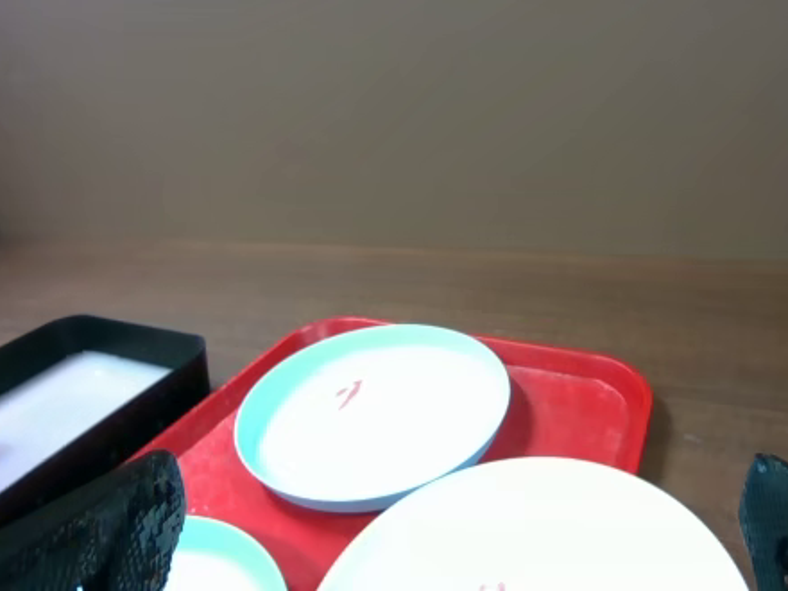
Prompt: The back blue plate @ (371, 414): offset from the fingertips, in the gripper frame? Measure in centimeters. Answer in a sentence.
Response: It's 6.5 centimeters left, 19.0 centimeters down and 25.2 centimeters forward in the gripper's frame.

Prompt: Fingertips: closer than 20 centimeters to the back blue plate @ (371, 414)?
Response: no

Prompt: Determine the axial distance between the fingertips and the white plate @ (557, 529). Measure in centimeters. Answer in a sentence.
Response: The forward distance from the fingertips along the gripper's axis to the white plate @ (557, 529) is 13.5 centimeters.

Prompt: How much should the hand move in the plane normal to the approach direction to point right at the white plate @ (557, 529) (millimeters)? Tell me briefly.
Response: You'd move 46 millimeters right and 165 millimeters down.

